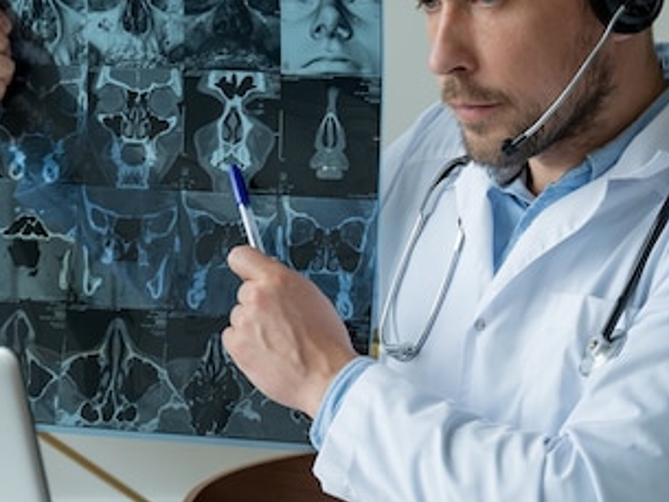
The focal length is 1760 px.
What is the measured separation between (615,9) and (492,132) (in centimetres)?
18

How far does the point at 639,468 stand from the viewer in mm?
1551

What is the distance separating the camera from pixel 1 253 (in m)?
2.02

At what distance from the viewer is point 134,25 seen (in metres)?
1.99

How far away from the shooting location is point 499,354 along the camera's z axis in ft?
6.04

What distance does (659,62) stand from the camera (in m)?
2.02

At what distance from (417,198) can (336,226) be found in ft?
0.76

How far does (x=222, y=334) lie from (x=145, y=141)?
0.84 ft

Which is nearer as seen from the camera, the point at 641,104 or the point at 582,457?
the point at 582,457

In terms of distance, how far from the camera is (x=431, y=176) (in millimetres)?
2143

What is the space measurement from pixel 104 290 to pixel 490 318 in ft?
1.49

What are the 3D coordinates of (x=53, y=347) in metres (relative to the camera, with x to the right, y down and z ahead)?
(-0.32, 0.11, 2.02)

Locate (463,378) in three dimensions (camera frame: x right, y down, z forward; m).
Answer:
(0.14, 0.14, 1.89)

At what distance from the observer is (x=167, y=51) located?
6.55 ft

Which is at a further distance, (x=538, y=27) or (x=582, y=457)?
(x=538, y=27)

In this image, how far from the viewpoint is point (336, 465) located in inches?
63.3

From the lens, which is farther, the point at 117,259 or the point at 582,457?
the point at 117,259

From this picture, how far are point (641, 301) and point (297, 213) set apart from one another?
0.40 meters

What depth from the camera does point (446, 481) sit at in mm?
1554

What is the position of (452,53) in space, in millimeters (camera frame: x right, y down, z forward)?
(123, -204, 1823)

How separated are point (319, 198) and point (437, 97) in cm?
128
